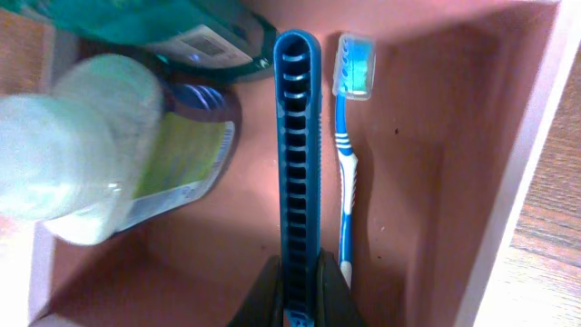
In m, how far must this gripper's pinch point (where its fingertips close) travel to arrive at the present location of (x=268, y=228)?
0.116

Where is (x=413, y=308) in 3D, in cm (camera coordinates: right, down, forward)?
(8.0, 9.3, 18.6)

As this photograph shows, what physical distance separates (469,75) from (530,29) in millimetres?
65

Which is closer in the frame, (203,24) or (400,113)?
(203,24)

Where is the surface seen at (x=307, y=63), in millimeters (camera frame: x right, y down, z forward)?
(5, -24, 71)

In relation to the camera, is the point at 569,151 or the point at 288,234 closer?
the point at 288,234

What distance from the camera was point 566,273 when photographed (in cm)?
17.4

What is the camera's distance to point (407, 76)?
18.1 cm

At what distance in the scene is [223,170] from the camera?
0.211 metres

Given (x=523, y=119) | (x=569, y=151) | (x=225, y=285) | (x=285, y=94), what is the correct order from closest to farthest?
(x=285, y=94) → (x=523, y=119) → (x=569, y=151) → (x=225, y=285)

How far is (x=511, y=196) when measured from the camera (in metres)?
0.097

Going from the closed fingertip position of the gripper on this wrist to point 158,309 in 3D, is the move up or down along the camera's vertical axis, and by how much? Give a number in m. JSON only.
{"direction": "down", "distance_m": 0.057}

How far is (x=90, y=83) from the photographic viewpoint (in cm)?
10.9

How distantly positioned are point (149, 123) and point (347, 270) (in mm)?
150

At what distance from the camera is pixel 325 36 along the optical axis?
0.613 feet

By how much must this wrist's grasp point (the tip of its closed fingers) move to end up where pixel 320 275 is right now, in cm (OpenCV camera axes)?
(0.9, -0.5, -1.7)

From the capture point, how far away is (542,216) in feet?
0.570

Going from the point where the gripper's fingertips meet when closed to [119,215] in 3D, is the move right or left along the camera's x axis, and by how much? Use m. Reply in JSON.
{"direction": "left", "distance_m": 0.069}

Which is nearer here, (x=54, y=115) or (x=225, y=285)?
(x=54, y=115)

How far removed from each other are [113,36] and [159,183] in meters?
0.061

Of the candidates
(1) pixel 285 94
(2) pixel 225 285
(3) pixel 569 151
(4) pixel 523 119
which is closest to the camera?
(1) pixel 285 94

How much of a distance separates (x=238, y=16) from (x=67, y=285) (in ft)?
0.558

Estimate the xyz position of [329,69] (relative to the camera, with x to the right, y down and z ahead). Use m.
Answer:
(0.027, -0.060, 0.189)

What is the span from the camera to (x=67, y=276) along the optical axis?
0.162m

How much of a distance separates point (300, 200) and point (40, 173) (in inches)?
3.13

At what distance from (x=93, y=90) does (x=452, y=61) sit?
0.186 meters

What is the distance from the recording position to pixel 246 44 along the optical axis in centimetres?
14.0
